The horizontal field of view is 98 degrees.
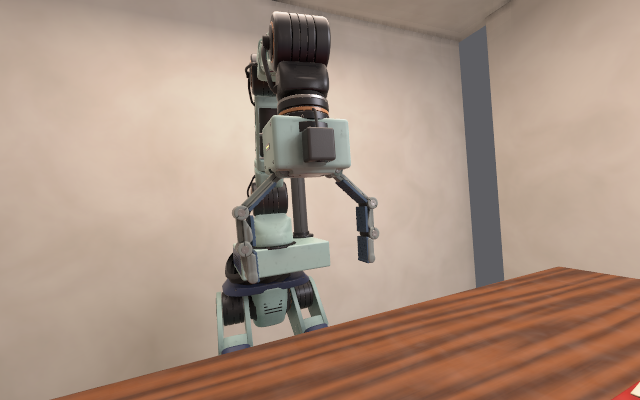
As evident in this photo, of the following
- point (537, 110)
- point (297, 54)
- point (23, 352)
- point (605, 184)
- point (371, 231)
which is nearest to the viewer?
point (297, 54)

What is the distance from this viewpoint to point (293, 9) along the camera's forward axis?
1.755 meters

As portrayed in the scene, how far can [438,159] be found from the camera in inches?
86.03

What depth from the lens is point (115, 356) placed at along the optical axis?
134.5 cm

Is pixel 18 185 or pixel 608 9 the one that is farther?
pixel 608 9

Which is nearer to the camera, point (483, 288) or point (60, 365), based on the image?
point (483, 288)

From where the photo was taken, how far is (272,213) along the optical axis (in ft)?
2.813

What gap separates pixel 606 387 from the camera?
0.405m

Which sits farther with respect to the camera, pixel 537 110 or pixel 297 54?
pixel 537 110

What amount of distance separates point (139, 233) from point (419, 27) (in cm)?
228.7

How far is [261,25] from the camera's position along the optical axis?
1.673 m

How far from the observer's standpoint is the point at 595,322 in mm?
595

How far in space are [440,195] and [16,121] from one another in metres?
2.477

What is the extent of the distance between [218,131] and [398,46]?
145.6cm

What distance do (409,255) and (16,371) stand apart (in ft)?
7.068

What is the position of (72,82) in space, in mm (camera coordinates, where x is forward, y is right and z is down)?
(1314, -1157, -549)

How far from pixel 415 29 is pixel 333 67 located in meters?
0.786

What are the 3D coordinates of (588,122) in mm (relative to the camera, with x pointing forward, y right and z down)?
(1524, 1456, -420)

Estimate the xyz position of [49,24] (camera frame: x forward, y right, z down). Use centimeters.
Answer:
(128.8, -124.0, -80.4)

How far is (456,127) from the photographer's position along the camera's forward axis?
2.271 m

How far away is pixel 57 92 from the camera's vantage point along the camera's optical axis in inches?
50.84

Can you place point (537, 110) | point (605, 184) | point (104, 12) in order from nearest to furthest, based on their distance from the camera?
1. point (104, 12)
2. point (605, 184)
3. point (537, 110)

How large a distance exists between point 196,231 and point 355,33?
1647 mm
